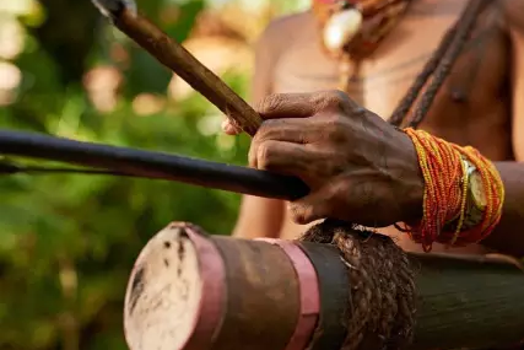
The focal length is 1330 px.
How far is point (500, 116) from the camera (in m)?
1.254
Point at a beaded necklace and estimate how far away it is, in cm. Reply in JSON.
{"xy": [372, 5], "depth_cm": 130.0}
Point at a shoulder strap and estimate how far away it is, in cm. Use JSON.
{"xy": [448, 52], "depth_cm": 121.9}
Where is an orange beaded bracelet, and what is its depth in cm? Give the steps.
Position in the image: (455, 193)
Opposite edges: (441, 139), (468, 243)
Size in the image = √((468 - 441)² + (243 - 139)²) = 107 px
Physical size ≈ 8.4 cm
Depth = focal length · physical size / size in the image = 1330 · 8.4 / 107 = 104.4 cm
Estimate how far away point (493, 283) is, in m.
1.097
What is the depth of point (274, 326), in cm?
91.7
